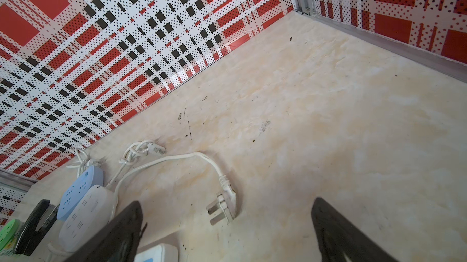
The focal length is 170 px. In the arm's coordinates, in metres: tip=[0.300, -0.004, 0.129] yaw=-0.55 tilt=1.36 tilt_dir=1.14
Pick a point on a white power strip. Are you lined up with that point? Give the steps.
White power strip: pixel (88, 219)
Where the gripper would land if lowered straight down: (284, 257)
Gap right in the image ≈ -0.326 m
Gap up in the image ≈ 0.080 m
Image right, in the arm's axes = (cos(yaw), sin(yaw)) = (cos(-0.55), sin(-0.55)) = (0.853, -0.523)
Image up, in the arm's axes = (-sin(yaw), cos(yaw)) = (0.523, 0.853)
Move = gap right * image right + gap up * image up = -0.326 * (0.853, -0.523) + 0.080 * (0.523, 0.853) = (-0.236, 0.239) m
Goal = tip + move = (0.300, -0.004) + (-0.236, 0.239) = (0.064, 0.235) m
Distance to move = sqrt((-0.236)^2 + 0.239^2) = 0.336 m
Lined up (within 0.02 m)? 0.336 >= 0.02, so no
